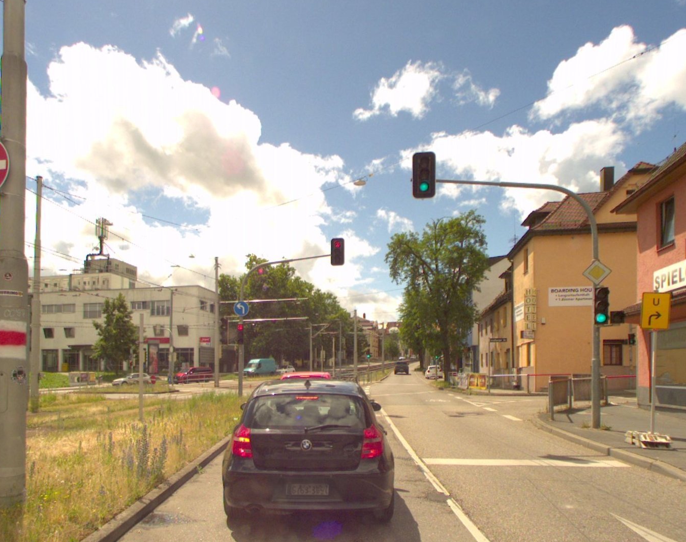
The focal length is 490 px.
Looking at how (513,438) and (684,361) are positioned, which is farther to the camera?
(684,361)

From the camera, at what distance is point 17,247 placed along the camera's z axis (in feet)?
15.7

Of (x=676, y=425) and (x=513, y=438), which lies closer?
(x=513, y=438)

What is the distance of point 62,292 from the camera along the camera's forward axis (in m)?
70.7

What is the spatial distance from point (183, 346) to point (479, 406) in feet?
181

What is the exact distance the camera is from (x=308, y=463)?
4184 mm

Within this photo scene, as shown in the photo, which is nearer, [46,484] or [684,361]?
[46,484]

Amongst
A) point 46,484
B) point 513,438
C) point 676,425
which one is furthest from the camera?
point 676,425

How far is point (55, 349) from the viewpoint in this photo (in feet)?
227

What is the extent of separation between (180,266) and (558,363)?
789 inches

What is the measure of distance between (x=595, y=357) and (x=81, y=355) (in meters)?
66.9

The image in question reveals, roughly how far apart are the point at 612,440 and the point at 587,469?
2.63 m

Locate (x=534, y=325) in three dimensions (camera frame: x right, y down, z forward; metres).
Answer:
(9.82, 3.00, 27.32)

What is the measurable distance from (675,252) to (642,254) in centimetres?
195

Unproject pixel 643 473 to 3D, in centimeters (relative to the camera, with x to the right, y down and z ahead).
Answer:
(421, 287, 718)

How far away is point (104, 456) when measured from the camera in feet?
22.6

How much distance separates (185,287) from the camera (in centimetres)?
6800

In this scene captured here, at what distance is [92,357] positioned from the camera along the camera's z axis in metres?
56.9

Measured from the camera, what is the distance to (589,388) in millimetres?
17277

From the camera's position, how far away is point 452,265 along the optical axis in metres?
36.7

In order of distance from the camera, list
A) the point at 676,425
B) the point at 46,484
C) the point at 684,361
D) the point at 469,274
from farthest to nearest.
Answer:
the point at 469,274, the point at 684,361, the point at 676,425, the point at 46,484

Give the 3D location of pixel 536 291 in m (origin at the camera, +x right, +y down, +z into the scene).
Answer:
(9.99, 1.30, 27.85)

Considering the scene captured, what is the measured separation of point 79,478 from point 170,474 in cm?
115
